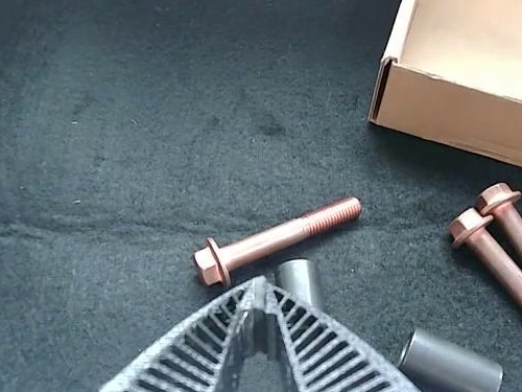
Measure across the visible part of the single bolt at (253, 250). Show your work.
Actual size ≈ 5.9 cm
Opposite edges: (196, 268), (334, 227)
Apparent size = sqrt((334 - 196)^2 + (268 - 227)^2) = 144 px
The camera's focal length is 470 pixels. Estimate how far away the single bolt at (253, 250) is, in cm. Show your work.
Depth = focal length * actual size / apparent size = 470 * 5.9 / 144 = 19.3 cm
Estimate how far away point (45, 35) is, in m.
0.221
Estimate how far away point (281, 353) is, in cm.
11.0
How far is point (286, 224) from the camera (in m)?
0.186
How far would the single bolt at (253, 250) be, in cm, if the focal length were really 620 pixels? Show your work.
Depth = focal length * actual size / apparent size = 620 * 5.9 / 144 = 25.4 cm
